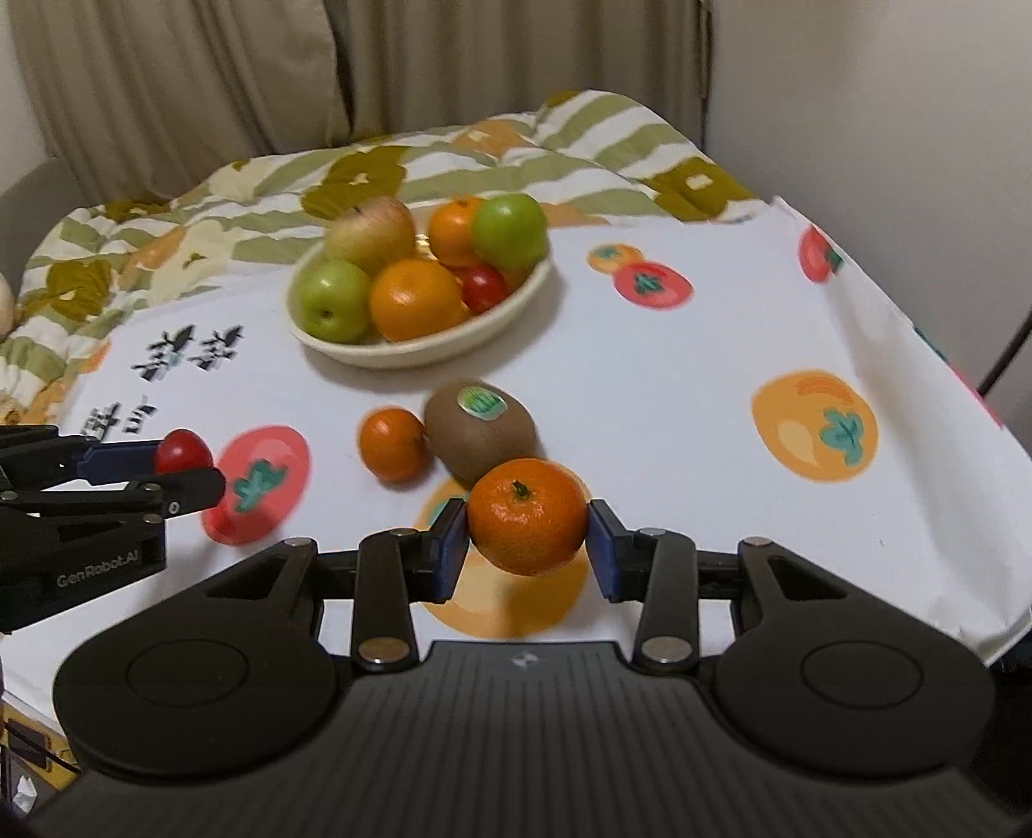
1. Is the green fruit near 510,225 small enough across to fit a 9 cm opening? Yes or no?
yes
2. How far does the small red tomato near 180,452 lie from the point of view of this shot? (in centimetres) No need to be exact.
About 17 cm from the camera.
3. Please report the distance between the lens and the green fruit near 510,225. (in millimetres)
Looks like 295 mm.
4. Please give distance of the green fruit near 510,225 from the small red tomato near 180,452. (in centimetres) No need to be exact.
23 cm
